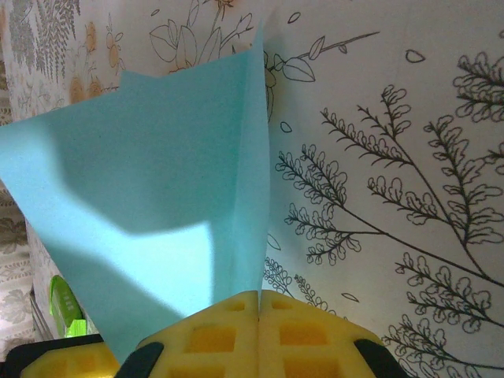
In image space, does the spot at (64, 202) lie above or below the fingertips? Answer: Above
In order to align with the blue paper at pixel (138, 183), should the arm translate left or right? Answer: Left
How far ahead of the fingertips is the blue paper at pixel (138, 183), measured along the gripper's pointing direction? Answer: Roughly 18 millimeters
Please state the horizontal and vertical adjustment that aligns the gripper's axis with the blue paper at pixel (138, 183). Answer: Left by 37 millimeters and up by 33 millimeters
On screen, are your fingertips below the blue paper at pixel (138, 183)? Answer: Yes
